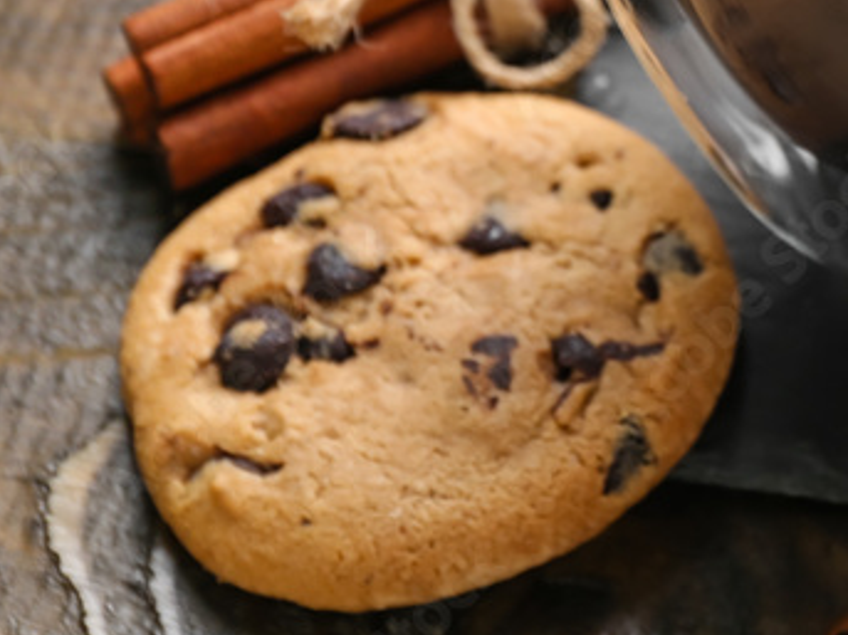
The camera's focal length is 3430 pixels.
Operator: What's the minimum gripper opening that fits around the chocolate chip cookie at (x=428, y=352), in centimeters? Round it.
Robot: 7 cm or so.
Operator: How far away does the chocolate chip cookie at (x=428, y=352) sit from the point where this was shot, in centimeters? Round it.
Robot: Estimated at 37 cm.
